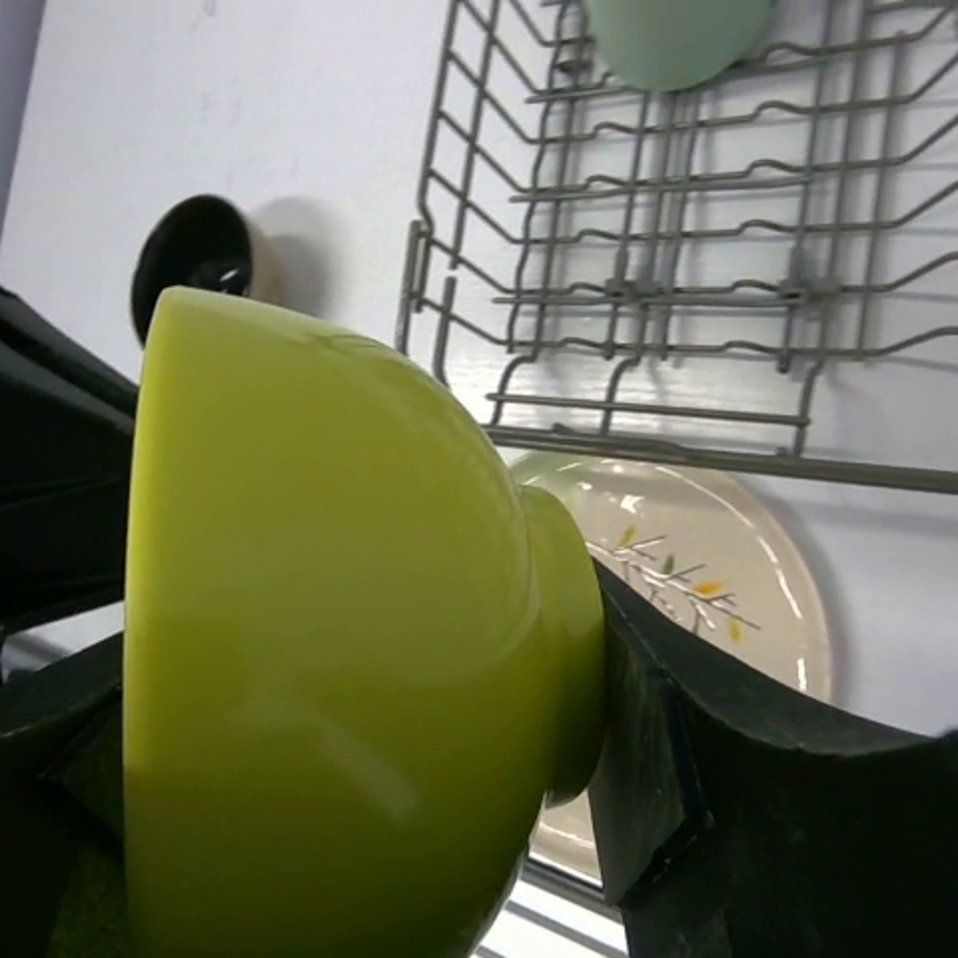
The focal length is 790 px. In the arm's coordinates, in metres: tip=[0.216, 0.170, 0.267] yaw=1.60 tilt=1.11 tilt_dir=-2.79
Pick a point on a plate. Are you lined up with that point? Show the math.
Plate: at (693, 539)
Going straight down, the gripper lands at: (740, 580)
Gap right in the image ≈ -0.020 m
Gap up in the image ≈ 0.019 m
Image right, in the arm's axes = (cos(yaw), sin(yaw)) = (cos(1.60), sin(1.60)) = (-0.029, 1.000)
Image up, in the arm's axes = (-sin(yaw), cos(yaw)) = (-1.000, -0.029)
Move = gap right × image right + gap up × image up = -0.020 × (-0.029, 1.000) + 0.019 × (-1.000, -0.029) = (-0.018, -0.021) m
New position = tip + move = (0.216, 0.170) + (-0.018, -0.021) = (0.198, 0.149) m
Distance to move = √((-0.018)² + (-0.021)²) = 0.028 m
Lined up (within 0.02 m)? 0.028 ≥ 0.02, so no
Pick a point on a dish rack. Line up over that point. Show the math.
Dish rack: at (789, 268)
Going straight down, the gripper lands at: (740, 580)
Gap right in the image ≈ 0.028 m
Gap up in the image ≈ 0.144 m
Image right, in the arm's axes = (cos(yaw), sin(yaw)) = (cos(1.60), sin(1.60)) = (-0.029, 1.000)
Image up, in the arm's axes = (-sin(yaw), cos(yaw)) = (-1.000, -0.029)
Move = gap right × image right + gap up × image up = 0.028 × (-0.029, 1.000) + 0.144 × (-1.000, -0.029) = (-0.145, 0.024) m
New position = tip + move = (0.216, 0.170) + (-0.145, 0.024) = (0.071, 0.194) m
Distance to move = √((-0.145)² + 0.024²) = 0.147 m
Lined up before moving (within 0.02 m)? 0.147 ≥ 0.02, so no
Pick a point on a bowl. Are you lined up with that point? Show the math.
Bowl: at (364, 653)
Going straight down, the gripper lands at: (740, 580)
Gap right in the image ≈ 0.037 m (measured parallel to the ground, though from here the point appears left of the landing spot)
Gap up in the image ≈ -0.009 m
Image right, in the arm's axes = (cos(yaw), sin(yaw)) = (cos(1.60), sin(1.60)) = (-0.029, 1.000)
Image up, in the arm's axes = (-sin(yaw), cos(yaw)) = (-1.000, -0.029)
Move = gap right × image right + gap up × image up = 0.037 × (-0.029, 1.000) + (-0.009) × (-1.000, -0.029) = (0.008, 0.037) m
New position = tip + move = (0.216, 0.170) + (0.008, 0.037) = (0.224, 0.207) m
Distance to move = √(0.008² + 0.037²) = 0.038 m
Lined up (within 0.02 m)? 0.038 ≥ 0.02, so no
